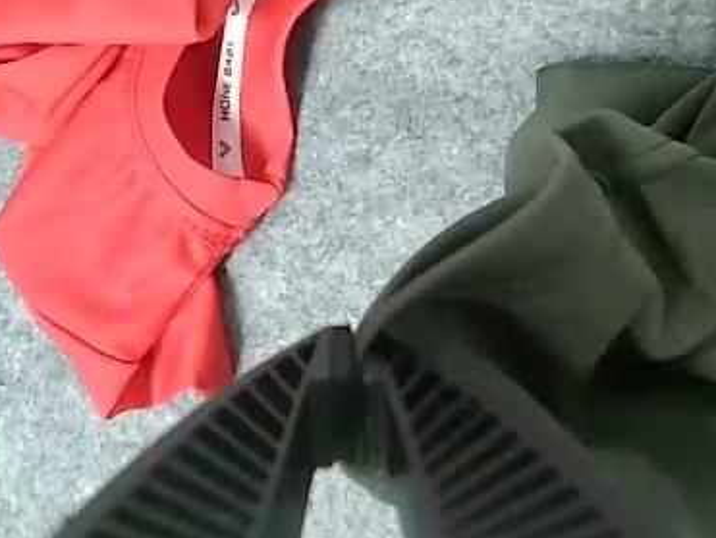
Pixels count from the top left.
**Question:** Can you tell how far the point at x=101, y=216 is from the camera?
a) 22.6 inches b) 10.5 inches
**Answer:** b

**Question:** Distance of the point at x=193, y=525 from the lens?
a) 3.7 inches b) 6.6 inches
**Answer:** a

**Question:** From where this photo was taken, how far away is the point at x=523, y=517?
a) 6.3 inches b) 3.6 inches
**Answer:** b

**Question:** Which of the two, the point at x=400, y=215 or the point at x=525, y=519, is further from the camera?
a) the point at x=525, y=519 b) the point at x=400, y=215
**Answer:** b

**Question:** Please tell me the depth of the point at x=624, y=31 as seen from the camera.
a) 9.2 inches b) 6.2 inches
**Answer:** a

